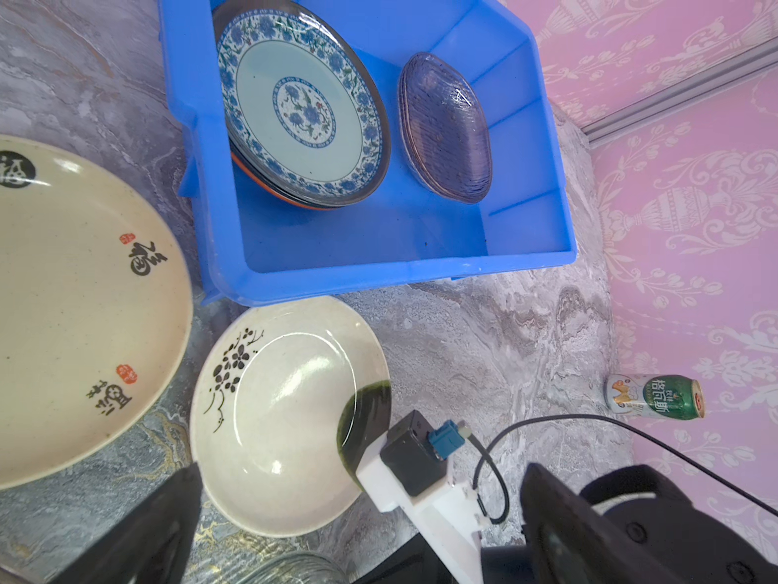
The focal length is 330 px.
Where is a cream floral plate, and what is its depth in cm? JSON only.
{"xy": [42, 304], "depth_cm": 17.1}
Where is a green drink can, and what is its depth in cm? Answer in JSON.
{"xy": [667, 395], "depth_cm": 51.2}
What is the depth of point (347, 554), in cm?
25.6
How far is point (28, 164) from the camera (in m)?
0.167
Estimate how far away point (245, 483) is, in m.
0.212
